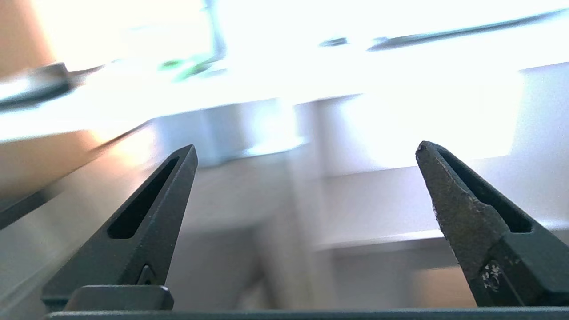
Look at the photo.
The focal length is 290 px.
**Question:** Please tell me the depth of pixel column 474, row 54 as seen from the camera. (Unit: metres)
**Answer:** About 0.430 metres.

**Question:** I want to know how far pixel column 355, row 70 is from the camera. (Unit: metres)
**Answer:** Depth: 0.459 metres.

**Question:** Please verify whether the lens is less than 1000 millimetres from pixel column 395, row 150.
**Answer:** yes

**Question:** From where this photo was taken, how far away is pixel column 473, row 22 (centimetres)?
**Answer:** Roughly 51.7 centimetres from the viewpoint.

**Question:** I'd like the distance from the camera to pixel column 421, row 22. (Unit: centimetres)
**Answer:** Around 52.2 centimetres.

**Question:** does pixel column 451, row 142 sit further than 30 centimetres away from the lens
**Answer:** yes

